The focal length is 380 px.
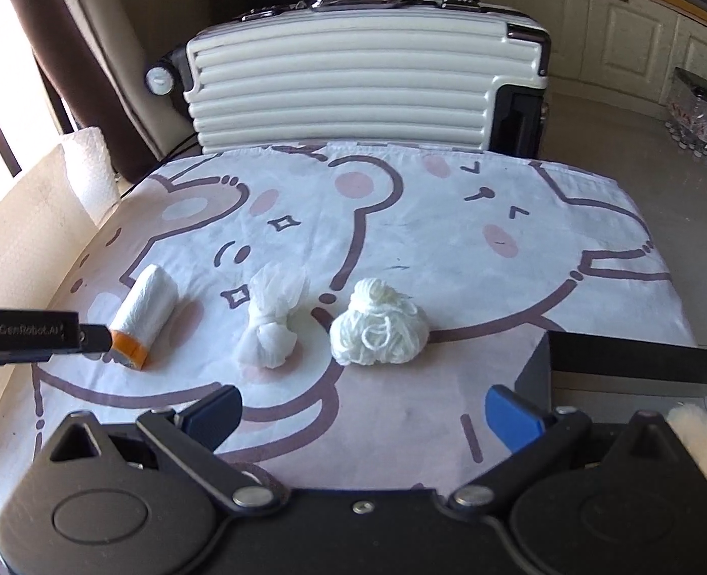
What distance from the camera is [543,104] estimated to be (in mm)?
397

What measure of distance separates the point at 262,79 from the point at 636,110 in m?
1.32

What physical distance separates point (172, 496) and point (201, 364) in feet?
0.84

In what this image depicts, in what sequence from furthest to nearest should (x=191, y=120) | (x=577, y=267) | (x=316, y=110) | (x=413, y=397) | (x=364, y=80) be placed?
(x=191, y=120) > (x=316, y=110) > (x=364, y=80) > (x=577, y=267) > (x=413, y=397)

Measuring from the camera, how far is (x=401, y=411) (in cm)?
24.8

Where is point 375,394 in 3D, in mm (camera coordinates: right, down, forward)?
(15, 75, 258)

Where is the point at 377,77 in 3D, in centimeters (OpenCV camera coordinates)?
(2.7, -25.3, 40.4)

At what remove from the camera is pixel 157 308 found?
301 mm

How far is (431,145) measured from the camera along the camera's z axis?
1.445ft

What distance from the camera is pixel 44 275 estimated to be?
0.37 metres

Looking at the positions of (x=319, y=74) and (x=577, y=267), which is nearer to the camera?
(x=577, y=267)

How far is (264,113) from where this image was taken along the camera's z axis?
46.3 cm

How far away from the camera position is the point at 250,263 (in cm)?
35.6

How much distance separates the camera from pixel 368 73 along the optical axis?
0.40 m

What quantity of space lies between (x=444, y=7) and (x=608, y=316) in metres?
0.41

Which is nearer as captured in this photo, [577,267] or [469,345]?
[469,345]

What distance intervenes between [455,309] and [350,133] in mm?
293

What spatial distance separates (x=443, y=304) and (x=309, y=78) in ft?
1.06

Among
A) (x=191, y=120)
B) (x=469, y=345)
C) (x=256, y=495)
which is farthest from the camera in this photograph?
(x=191, y=120)

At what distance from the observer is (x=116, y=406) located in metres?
0.27

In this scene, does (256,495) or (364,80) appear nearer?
(256,495)

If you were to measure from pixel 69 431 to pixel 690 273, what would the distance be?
84.0 centimetres

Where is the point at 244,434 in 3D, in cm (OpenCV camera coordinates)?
(-7.8, 10.4, 24.6)
